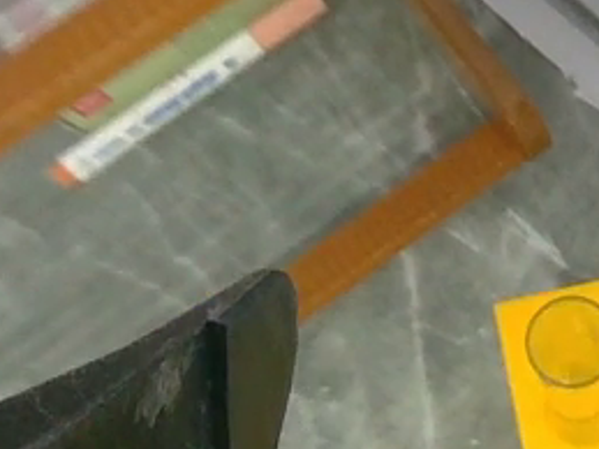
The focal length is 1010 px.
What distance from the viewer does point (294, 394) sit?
0.397m

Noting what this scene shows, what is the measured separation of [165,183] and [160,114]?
3.0cm

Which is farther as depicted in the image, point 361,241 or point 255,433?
point 361,241

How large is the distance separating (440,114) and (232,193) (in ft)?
0.294

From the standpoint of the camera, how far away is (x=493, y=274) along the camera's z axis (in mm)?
386

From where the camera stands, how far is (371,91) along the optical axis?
418 mm

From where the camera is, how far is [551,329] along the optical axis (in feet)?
0.936

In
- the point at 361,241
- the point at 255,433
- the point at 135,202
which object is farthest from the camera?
the point at 135,202

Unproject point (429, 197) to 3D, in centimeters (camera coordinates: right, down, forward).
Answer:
(4.9, -1.0, 37.9)

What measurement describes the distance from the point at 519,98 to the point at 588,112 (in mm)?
45

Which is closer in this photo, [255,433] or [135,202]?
[255,433]

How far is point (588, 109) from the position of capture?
1.286 ft

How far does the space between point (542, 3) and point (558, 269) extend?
0.405 ft

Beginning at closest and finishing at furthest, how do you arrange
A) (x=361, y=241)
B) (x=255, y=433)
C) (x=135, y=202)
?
(x=255, y=433) < (x=361, y=241) < (x=135, y=202)

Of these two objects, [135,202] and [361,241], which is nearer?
[361,241]

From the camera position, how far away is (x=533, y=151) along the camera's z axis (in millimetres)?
369

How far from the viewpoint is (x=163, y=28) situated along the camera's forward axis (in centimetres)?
27.1

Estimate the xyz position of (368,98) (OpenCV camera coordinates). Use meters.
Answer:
(0.029, -0.052, 0.418)

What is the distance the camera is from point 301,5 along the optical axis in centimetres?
40.9

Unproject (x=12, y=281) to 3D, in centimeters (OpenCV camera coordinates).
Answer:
(-10.9, 2.2, 44.0)

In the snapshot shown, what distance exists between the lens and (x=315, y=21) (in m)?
0.432

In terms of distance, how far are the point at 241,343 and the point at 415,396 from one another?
0.262m

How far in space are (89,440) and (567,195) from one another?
0.317 meters
